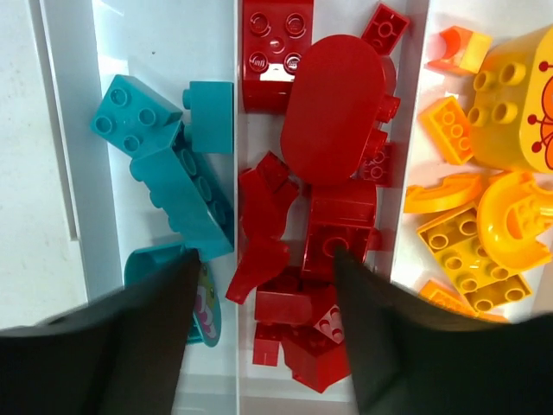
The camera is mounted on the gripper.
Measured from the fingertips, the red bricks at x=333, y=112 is seven centimetres away.
